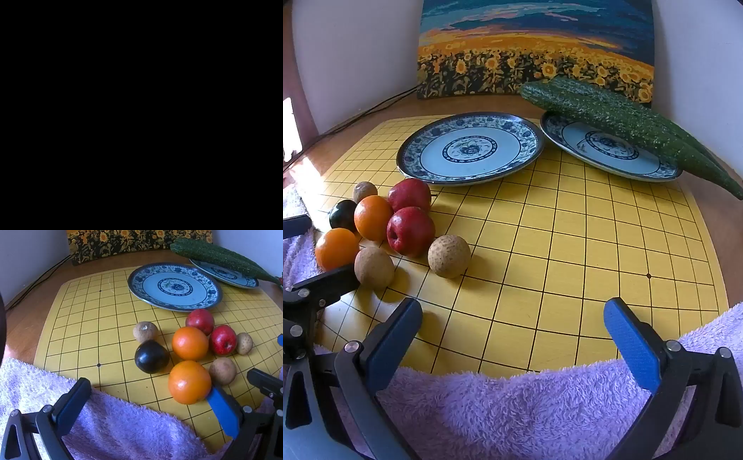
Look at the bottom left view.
Work out which of the empty blue-patterned plate at (x=210, y=286) and the dark plum at (x=152, y=356) is closer to the camera.

the dark plum

Is the gap between the camera and the point at (x=122, y=348) smaller than 90 mm? Reply YES or NO.

NO

please estimate depth for the purple towel at (x=119, y=433)

86 mm

The yellow grid board at (x=86, y=326) vs the point at (x=77, y=241): is the first one farther from the camera? Reply YES or NO.

NO

ok so the point at (x=209, y=271) and the point at (x=174, y=375), which one is further away from the camera in this shot

the point at (x=209, y=271)

I want the one farther from the camera, the point at (x=104, y=280) or the point at (x=189, y=364).

the point at (x=104, y=280)

